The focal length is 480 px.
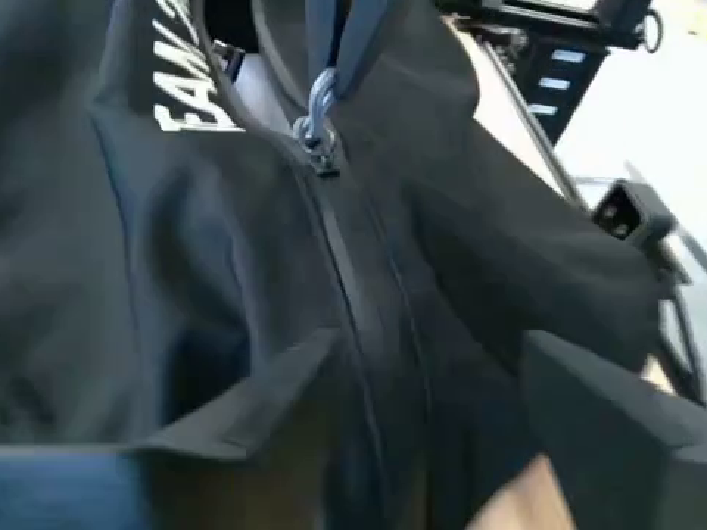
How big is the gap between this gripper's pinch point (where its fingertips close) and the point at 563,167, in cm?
36.7

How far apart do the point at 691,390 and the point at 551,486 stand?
0.410 feet

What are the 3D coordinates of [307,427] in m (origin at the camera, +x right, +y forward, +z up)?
(-0.008, 0.081, -0.028)

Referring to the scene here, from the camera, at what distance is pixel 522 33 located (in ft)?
2.076

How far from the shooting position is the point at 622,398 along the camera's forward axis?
70mm

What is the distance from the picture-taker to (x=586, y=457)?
0.077 m

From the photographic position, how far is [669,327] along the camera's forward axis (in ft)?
0.981

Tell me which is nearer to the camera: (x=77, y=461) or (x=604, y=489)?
(x=77, y=461)

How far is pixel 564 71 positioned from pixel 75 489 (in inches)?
30.50

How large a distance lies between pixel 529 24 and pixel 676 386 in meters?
0.534

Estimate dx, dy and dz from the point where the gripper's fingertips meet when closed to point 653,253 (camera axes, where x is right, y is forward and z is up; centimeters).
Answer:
(18.3, 19.7, 2.7)

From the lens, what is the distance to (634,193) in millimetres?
314

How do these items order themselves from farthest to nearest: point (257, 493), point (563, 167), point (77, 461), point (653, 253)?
point (563, 167) → point (653, 253) → point (257, 493) → point (77, 461)

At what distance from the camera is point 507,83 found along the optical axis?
0.510 meters

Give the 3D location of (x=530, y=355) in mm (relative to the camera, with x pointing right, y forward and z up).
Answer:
(38, 100, -20)

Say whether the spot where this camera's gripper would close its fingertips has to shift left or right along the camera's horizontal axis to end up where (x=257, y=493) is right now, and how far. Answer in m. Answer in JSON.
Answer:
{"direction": "left", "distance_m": 0.031}

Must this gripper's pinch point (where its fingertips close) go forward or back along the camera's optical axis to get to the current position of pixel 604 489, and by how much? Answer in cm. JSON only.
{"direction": "back", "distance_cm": 3.6}

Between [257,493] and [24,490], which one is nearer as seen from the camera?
[24,490]

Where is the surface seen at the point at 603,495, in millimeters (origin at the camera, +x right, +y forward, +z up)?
(40, 73, -37)

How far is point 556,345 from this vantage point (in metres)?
0.095

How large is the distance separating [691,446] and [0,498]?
7.1 centimetres

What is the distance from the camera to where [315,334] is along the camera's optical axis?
0.103m

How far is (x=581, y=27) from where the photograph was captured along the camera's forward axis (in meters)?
0.630

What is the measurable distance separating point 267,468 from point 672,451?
52 mm

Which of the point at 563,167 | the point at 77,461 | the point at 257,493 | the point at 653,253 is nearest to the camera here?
the point at 77,461
